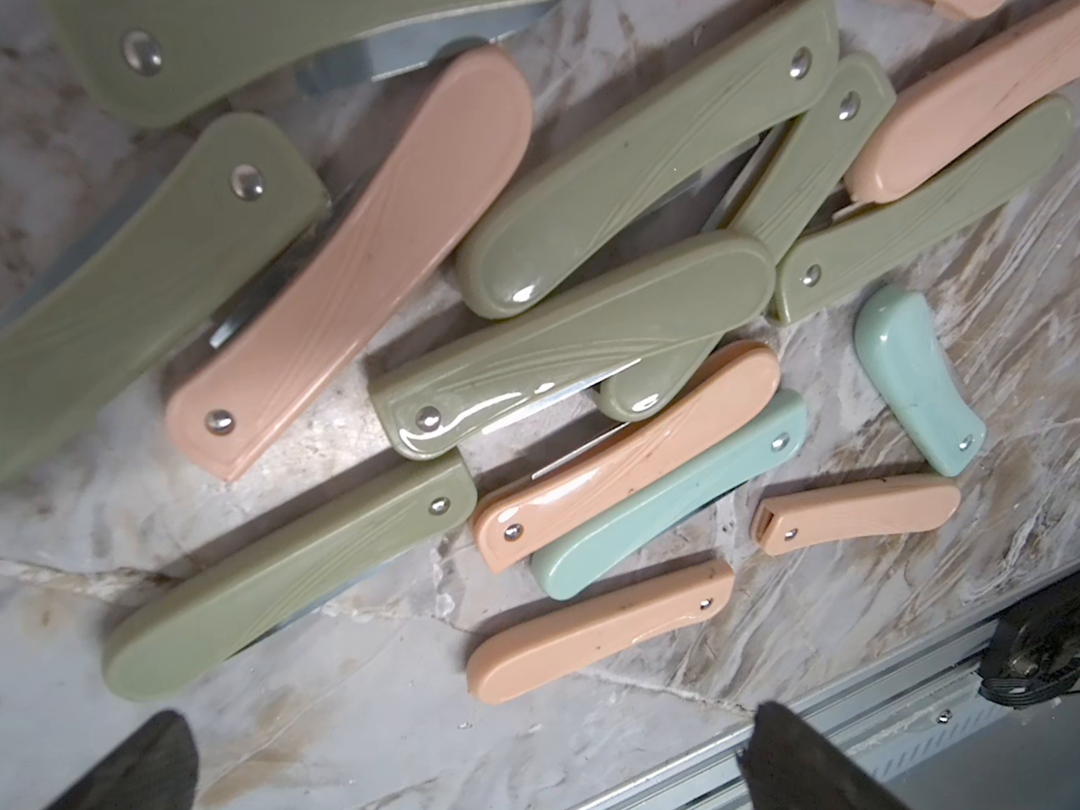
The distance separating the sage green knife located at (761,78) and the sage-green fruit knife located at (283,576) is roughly 0.15 metres.
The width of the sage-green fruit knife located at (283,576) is 0.02 metres.
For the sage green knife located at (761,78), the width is 0.02 metres.
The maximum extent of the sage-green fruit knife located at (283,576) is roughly 0.10 metres.
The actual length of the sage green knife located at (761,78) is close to 0.10 metres.
